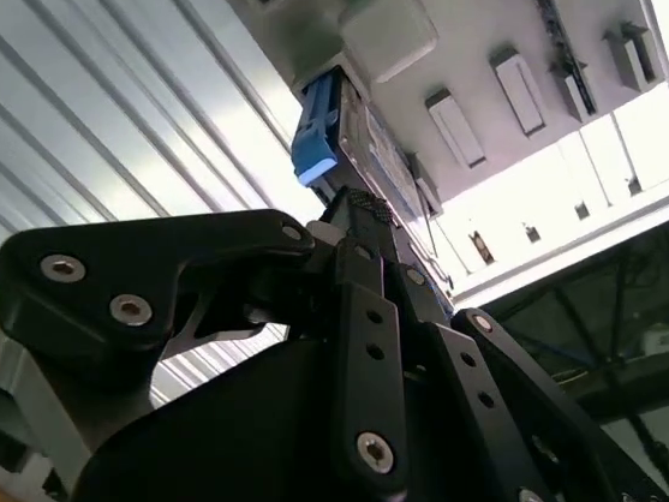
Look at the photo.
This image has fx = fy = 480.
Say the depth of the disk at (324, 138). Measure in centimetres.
18.6
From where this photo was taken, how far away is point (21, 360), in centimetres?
7.0
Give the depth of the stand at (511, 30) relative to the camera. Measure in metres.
0.293
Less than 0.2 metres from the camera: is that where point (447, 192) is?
No.
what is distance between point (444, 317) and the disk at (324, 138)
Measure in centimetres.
9.7
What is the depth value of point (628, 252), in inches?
53.0
